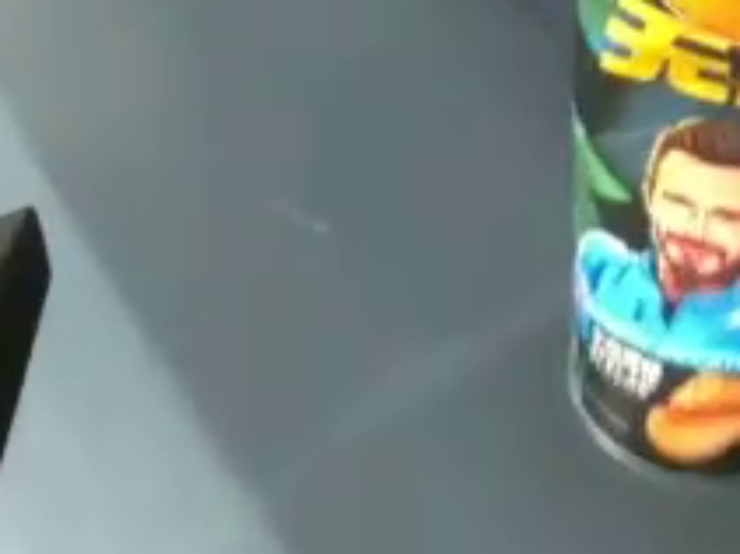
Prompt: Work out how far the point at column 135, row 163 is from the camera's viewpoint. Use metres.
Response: Maybe 0.398 m.

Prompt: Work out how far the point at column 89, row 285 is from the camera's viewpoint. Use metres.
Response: Maybe 0.373 m.

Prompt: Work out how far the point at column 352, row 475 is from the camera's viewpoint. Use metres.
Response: Maybe 0.322 m.

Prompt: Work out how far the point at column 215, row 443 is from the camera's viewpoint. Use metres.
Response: Maybe 0.335 m.

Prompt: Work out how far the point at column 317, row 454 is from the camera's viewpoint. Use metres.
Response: Maybe 0.327 m.

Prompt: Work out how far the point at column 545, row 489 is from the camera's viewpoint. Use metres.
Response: Maybe 0.311 m.

